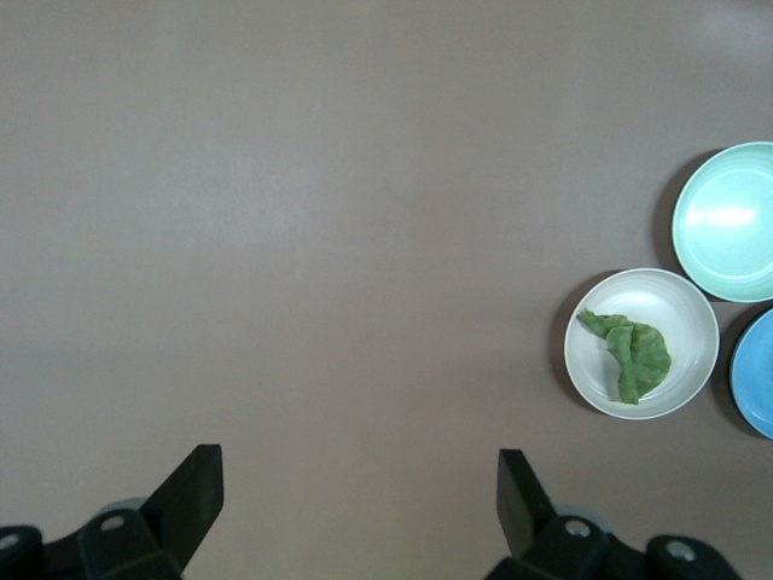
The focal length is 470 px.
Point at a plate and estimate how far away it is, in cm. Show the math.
Position in the image: (722, 212)
Endpoints: (722, 151), (722, 297)
Apparent size = 297 - 151 = 146 px
Physical size: about 18.3 cm
Depth = focal length * physical size / apparent size = 470 * 18.3 / 146 = 58.9 cm
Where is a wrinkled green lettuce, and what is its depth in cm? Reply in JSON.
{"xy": [634, 343], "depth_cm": 59.8}
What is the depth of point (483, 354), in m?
0.629
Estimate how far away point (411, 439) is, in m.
0.644
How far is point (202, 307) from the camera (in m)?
0.630
